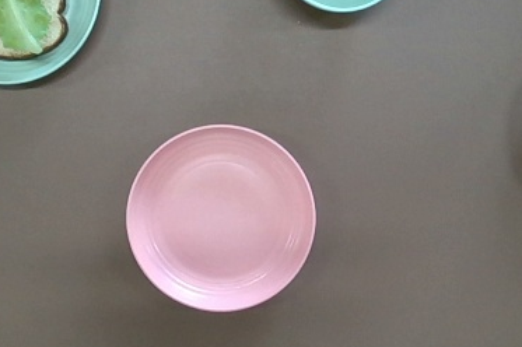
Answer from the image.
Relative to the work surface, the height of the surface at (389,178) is 0 millimetres.
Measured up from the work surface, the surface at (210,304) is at 24 millimetres.
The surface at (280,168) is 17 millimetres above the work surface.
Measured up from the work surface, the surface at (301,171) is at 26 millimetres.
